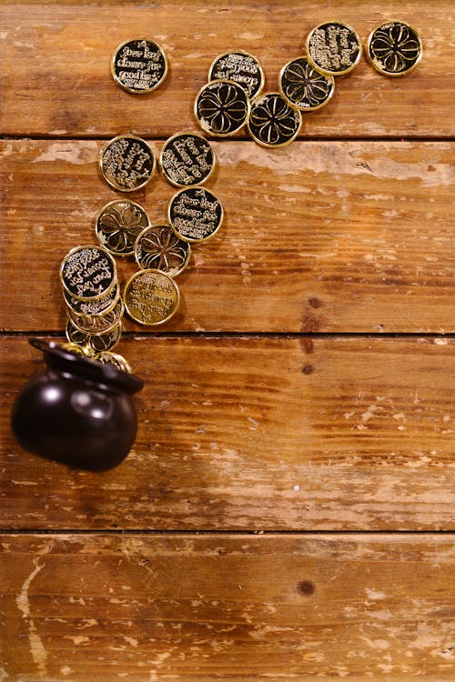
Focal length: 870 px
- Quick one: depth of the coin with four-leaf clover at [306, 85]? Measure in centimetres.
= 49.9
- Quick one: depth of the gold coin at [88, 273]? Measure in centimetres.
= 49.5
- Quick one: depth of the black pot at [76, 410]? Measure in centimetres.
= 44.9
